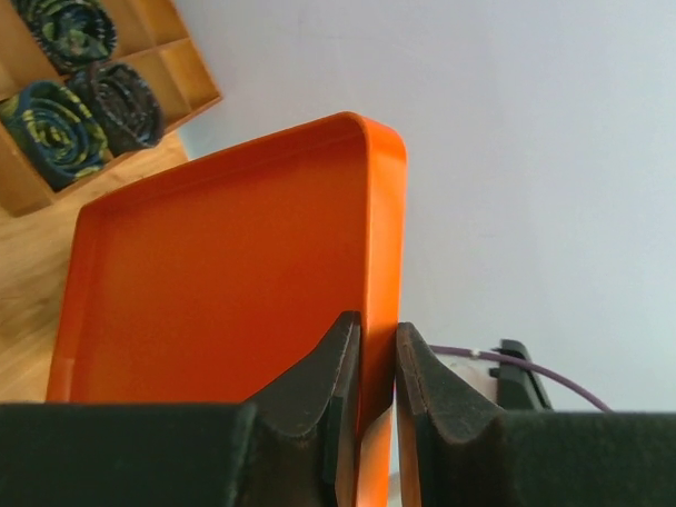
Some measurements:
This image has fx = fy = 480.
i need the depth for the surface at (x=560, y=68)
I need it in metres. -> approx. 0.574 meters
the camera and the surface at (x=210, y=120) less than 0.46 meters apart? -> no
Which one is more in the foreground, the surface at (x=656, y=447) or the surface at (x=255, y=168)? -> the surface at (x=656, y=447)
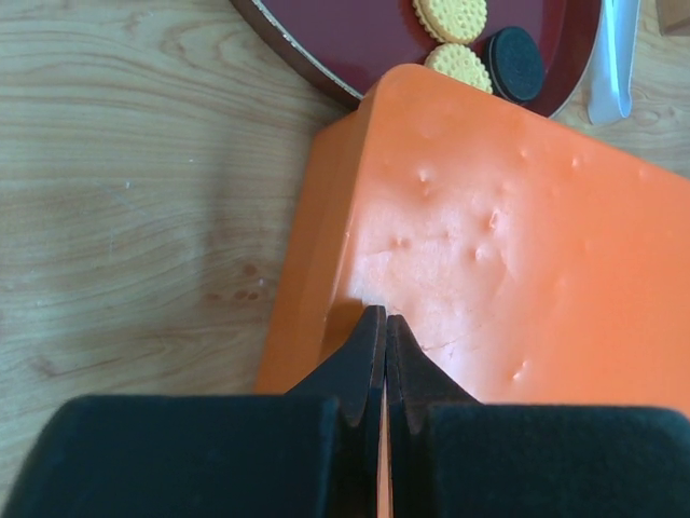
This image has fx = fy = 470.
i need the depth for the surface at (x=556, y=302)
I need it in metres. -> approx. 0.171 meters
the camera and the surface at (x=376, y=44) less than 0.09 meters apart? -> no
